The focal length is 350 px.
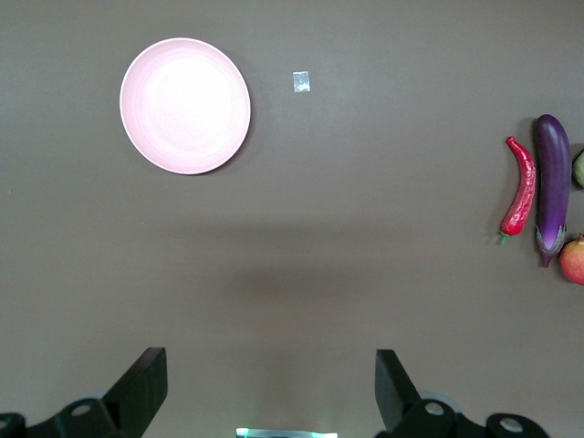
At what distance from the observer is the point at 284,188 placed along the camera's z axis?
58.0 cm

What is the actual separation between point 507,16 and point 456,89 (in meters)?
0.123

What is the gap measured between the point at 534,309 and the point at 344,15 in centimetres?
59.0

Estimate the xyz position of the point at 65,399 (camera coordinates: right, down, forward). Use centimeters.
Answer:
(-43.4, 33.3, 66.3)

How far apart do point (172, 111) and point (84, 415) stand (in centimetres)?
52.2

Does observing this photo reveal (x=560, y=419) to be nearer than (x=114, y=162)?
No

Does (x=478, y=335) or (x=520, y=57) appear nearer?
(x=520, y=57)

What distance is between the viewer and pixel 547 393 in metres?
0.656

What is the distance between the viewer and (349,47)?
21.07 inches

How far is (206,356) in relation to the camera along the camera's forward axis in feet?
2.110

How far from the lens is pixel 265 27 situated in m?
0.529

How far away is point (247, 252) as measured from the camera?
60.2cm

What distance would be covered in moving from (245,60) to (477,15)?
1.164 feet

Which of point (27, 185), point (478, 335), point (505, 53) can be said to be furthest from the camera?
point (478, 335)

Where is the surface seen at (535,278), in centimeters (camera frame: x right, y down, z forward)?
(41.9, 9.7, 61.2)

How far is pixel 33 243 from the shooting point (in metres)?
0.600

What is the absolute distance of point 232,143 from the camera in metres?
0.554

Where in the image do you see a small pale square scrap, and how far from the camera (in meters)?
(301,82), 0.546 meters
